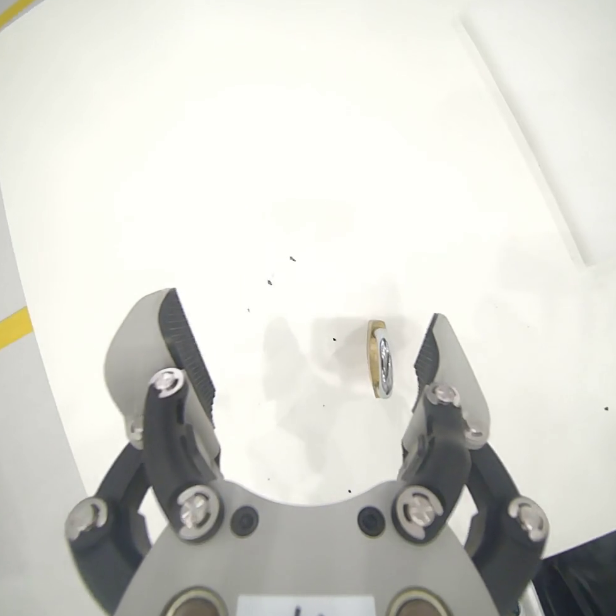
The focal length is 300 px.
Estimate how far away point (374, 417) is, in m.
0.214
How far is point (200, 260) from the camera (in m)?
0.230
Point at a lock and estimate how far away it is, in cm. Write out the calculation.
Position in the image: (379, 357)
Edge pixels: (376, 320), (384, 398)
Span in pixels = sqrt((384 - 376)^2 + (398 - 320)^2) = 78 px
Actual span ≈ 5.1 cm
Depth = focal length * actual span / span in pixels = 300 * 5.1 / 78 = 19.6 cm
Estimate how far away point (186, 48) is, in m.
0.230
